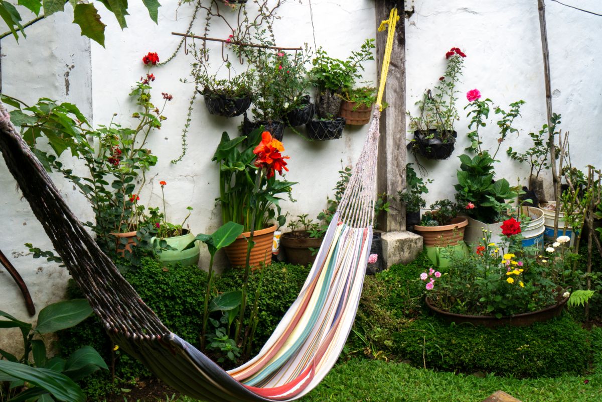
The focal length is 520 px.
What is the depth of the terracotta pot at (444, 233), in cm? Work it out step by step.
Edges: (414, 231), (468, 221)
Physical span ≈ 37.9 cm
Apparent span = √((468 − 414)² + (231 − 221)²) = 55 px
Distance = focal length × physical span / apparent span = 520 × 37.9 / 55 = 358.3 cm
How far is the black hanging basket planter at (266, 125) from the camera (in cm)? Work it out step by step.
Edges: (242, 123), (283, 131)
Physical span ≈ 25.2 cm
Apparent span = √((283 − 242)² + (131 − 123)²) = 42 px
Distance = focal length × physical span / apparent span = 520 × 25.2 / 42 = 312.0 cm
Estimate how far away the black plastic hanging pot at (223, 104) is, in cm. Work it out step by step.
Edges: (201, 93), (252, 99)
Physical span ≈ 29.1 cm
Apparent span = √((252 − 201)² + (99 − 93)²) = 51 px
Distance = focal length × physical span / apparent span = 520 × 29.1 / 51 = 296.7 cm
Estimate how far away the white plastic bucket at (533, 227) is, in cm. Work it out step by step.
Edges: (533, 207), (533, 246)
Physical span ≈ 27.7 cm
Apparent span = 246 − 207 = 39 px
Distance = focal length × physical span / apparent span = 520 × 27.7 / 39 = 369.3 cm
